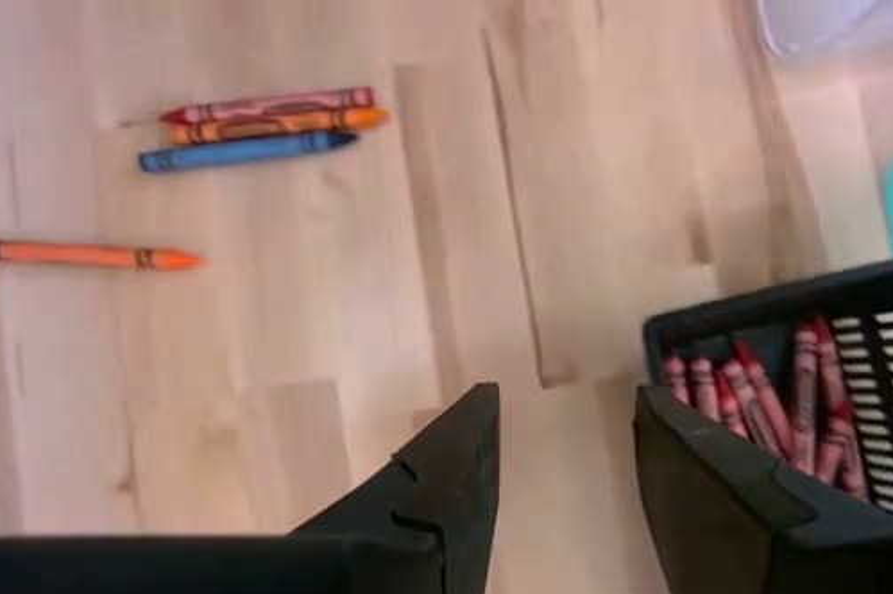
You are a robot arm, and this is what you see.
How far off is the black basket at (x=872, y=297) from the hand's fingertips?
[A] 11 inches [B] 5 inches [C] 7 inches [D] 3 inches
[C] 7 inches

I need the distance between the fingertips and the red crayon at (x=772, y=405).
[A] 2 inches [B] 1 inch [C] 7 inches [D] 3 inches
[C] 7 inches

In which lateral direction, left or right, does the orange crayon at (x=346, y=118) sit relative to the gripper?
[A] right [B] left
[B] left

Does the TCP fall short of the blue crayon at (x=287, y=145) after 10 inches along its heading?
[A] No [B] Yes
[A] No

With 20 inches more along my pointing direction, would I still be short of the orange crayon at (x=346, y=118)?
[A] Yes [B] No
[B] No

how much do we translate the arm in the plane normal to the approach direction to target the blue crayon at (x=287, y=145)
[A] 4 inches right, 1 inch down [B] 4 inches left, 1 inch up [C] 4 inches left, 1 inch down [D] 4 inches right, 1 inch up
[B] 4 inches left, 1 inch up

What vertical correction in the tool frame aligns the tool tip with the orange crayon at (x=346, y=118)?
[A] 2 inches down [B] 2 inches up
[B] 2 inches up

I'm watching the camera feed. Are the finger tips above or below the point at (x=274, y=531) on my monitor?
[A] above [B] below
[A] above

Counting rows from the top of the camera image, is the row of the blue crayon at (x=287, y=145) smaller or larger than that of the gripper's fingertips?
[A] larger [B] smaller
[B] smaller

